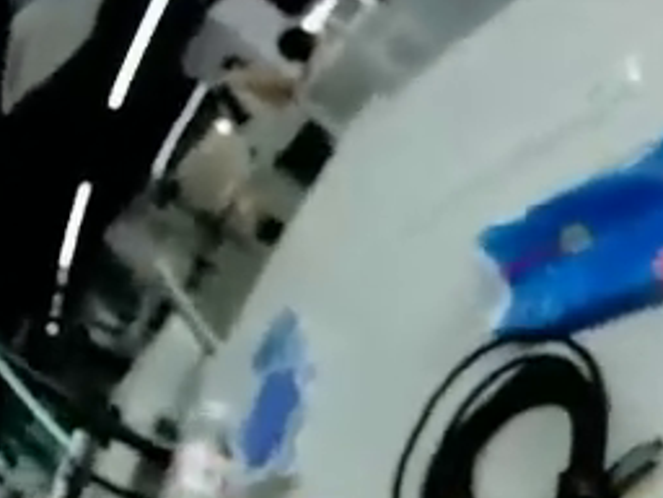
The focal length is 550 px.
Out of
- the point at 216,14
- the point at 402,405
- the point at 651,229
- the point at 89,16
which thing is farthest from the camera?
the point at 216,14

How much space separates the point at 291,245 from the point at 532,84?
526 mm

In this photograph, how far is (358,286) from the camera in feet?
1.71

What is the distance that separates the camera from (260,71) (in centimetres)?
335.4

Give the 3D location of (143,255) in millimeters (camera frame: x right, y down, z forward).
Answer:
(-1734, 18, 4821)

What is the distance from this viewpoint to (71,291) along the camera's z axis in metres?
4.57

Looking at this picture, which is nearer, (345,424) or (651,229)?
(651,229)

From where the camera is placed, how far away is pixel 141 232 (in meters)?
4.80

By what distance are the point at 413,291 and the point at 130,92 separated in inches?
185.09

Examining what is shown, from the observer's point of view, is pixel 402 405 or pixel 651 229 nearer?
pixel 651 229

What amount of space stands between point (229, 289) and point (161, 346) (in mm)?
2445

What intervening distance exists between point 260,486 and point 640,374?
343 mm

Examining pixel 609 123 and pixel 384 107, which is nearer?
pixel 609 123

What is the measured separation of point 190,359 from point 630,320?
2.07 metres

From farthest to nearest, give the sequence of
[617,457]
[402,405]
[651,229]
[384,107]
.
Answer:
1. [384,107]
2. [402,405]
3. [651,229]
4. [617,457]

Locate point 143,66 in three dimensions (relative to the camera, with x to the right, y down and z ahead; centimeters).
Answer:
(-170.9, -154.8, 439.4)

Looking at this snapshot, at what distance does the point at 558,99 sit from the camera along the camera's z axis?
1.390ft

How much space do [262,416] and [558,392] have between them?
340 mm

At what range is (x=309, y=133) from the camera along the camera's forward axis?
341.9 centimetres

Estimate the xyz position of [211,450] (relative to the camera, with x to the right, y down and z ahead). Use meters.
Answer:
(-0.129, 0.189, 0.512)

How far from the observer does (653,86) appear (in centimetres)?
31.2

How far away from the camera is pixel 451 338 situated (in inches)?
12.68

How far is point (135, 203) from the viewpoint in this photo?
475.8 cm
